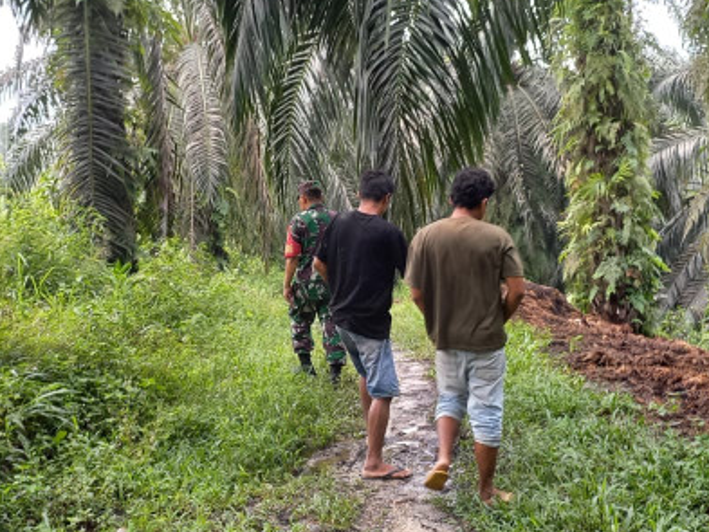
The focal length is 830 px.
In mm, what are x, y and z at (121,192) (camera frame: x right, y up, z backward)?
(-2347, 745, -8270)

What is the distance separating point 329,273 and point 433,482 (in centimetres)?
155

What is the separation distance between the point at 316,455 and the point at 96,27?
489 centimetres

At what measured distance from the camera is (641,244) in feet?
31.8

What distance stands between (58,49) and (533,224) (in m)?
13.6

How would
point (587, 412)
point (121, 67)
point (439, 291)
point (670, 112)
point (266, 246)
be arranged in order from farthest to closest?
point (670, 112)
point (266, 246)
point (121, 67)
point (587, 412)
point (439, 291)

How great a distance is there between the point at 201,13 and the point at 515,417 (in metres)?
6.91

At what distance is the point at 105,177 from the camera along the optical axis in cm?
802

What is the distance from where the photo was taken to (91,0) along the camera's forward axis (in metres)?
7.77

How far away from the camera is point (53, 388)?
5.00 meters

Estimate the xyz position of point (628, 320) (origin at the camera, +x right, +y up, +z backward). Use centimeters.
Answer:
(324, -64, -993)

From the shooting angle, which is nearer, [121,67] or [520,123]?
[121,67]

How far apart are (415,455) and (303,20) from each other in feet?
8.85

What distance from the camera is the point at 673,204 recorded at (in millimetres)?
21423

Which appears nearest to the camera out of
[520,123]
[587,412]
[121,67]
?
[587,412]

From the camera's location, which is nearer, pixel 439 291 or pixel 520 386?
pixel 439 291

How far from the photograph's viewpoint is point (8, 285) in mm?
7415

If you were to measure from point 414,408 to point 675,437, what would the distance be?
224 cm

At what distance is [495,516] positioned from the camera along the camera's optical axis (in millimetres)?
3951

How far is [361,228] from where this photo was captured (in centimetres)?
486

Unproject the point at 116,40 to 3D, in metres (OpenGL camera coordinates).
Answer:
(-2.31, 2.18, -7.95)

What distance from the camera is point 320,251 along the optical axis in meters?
5.27

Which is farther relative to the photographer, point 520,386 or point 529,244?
point 529,244
